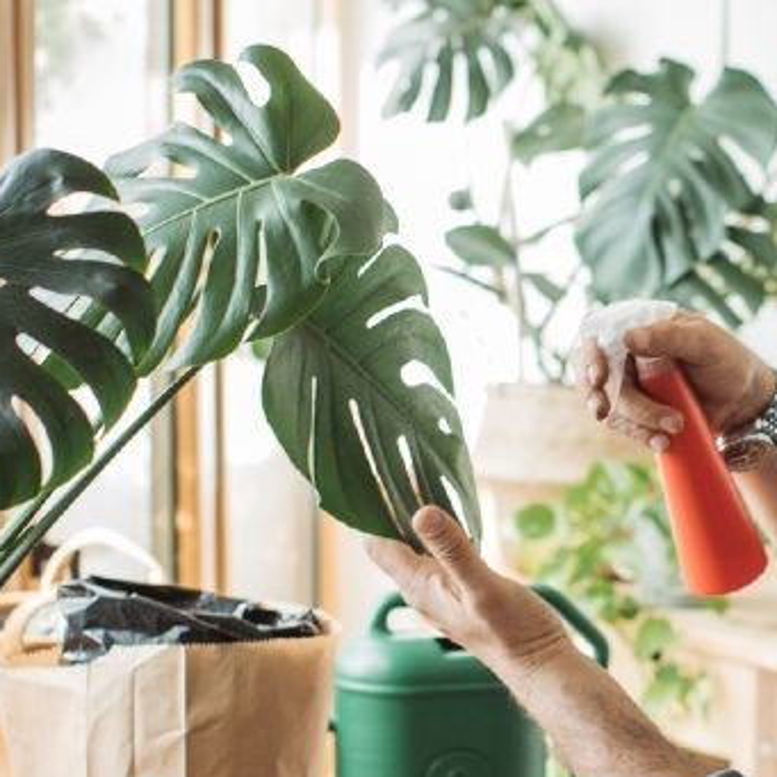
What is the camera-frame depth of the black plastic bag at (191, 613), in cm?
140.0
